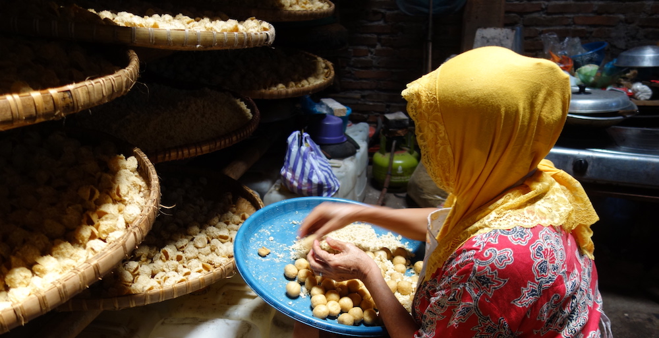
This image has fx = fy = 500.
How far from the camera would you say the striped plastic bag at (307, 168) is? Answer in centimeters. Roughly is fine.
220 centimeters.
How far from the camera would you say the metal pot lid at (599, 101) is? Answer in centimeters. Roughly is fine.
204 centimeters.
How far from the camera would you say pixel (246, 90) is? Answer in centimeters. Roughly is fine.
200 centimeters.
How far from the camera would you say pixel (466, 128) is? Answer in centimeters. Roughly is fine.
111 centimeters.
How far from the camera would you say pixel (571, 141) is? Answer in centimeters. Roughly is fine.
214 centimeters.
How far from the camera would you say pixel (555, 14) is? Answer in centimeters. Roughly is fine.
311 centimeters.
